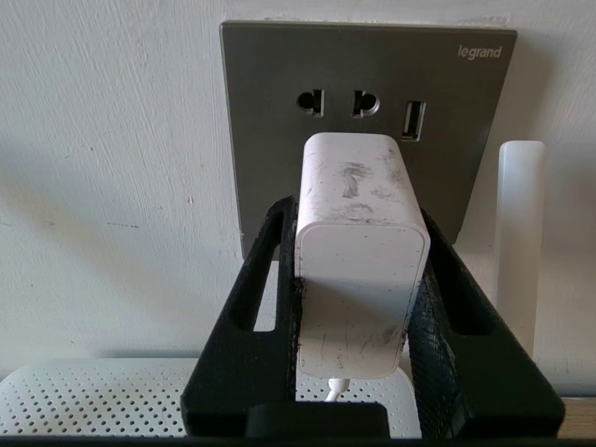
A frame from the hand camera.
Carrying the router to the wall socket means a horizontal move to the right in the frame.
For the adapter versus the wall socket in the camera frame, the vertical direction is down.
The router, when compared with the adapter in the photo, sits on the left.
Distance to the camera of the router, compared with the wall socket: farther.
